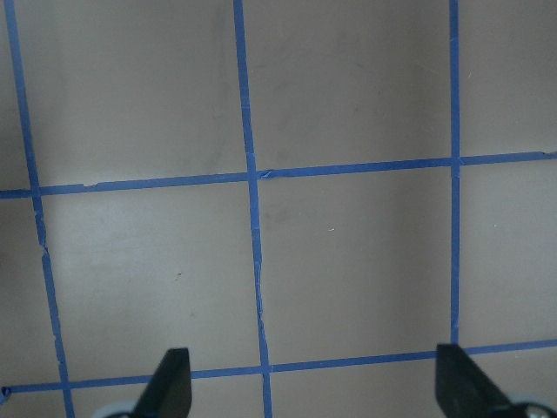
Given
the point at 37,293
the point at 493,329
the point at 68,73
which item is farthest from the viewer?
the point at 493,329

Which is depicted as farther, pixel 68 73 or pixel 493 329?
pixel 493 329

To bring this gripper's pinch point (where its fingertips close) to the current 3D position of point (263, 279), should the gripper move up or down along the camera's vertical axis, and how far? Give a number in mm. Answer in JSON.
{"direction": "down", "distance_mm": 25}

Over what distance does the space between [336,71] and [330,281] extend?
0.242 m

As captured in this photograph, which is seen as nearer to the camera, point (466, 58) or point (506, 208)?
point (466, 58)

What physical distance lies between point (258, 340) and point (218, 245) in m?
0.128

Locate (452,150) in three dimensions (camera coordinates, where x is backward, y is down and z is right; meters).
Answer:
(-0.467, -0.069, 0.199)

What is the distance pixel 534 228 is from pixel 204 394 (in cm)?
45.1

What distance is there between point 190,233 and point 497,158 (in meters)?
0.368

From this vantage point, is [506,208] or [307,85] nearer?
[307,85]

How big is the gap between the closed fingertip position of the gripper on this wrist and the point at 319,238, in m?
0.318

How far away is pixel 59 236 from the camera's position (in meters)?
0.460

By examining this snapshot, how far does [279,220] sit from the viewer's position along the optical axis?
47.1cm

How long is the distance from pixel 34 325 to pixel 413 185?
47.6 cm

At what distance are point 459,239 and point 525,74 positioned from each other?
0.201 metres

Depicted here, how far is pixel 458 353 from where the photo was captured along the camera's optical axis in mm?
135

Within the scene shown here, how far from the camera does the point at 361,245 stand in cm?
48.0

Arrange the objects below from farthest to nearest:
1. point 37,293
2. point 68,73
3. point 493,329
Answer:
1. point 493,329
2. point 37,293
3. point 68,73

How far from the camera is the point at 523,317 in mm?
503

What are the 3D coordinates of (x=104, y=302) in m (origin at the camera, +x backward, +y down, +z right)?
(-0.475, 0.109, -0.207)

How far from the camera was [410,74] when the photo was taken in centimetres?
45.1

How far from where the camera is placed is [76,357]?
48.3cm

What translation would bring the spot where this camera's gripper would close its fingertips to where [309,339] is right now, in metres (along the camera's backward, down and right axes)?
(-0.334, 0.100, 0.024)

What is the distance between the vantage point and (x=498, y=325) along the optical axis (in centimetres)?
50.3

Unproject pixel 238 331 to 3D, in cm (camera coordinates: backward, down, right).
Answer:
(-48.9, 14.6, -4.9)

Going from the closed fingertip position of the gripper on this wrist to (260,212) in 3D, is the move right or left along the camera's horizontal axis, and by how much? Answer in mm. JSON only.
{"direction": "left", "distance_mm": 34}

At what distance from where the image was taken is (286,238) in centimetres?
47.4
